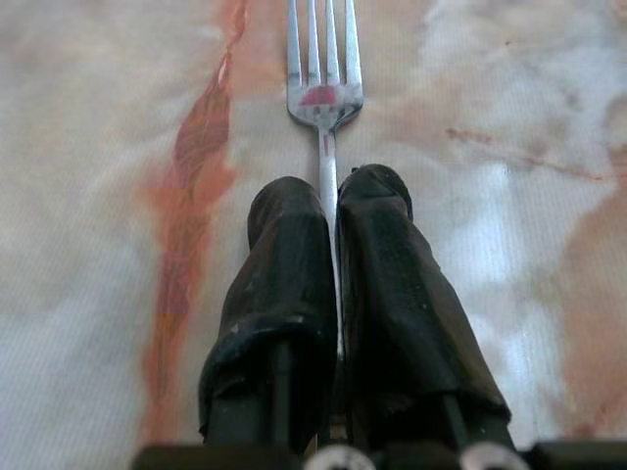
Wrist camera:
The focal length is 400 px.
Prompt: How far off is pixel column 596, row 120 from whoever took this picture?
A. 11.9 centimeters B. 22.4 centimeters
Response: A.

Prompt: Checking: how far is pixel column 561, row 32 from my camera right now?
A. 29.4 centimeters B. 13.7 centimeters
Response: B.

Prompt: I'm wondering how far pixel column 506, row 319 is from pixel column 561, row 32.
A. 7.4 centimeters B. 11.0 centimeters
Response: B.

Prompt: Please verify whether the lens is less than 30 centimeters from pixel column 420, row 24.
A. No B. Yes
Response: B.

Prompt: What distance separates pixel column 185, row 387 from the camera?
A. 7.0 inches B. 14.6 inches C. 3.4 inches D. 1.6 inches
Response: C.

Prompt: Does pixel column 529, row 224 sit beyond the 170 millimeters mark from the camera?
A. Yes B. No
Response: B.

